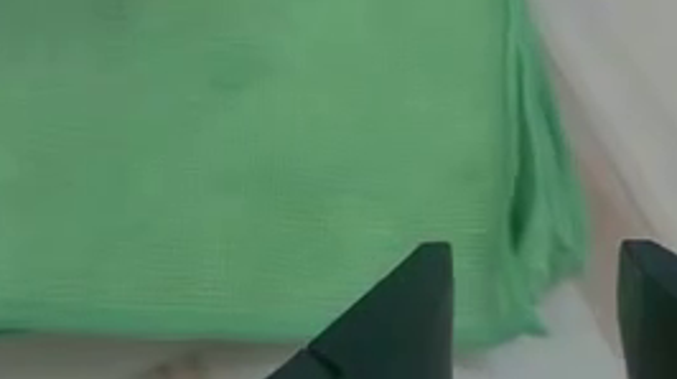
Relative to the camera, pixel x=245, y=326 sits at a depth of 223 mm.
From the viewpoint of this photo, pixel x=566, y=11 is 291 mm away.
Pixel x=87, y=44 appears at a camera distance of 255 mm.
Pixel x=235, y=334 has a depth from the camera of 222 mm.
The range from the camera to pixel x=3, y=321 is 210 mm.
The scene depth at pixel x=337, y=235 is 238 mm.
From the lens, pixel x=642, y=80 is about 284 mm away.
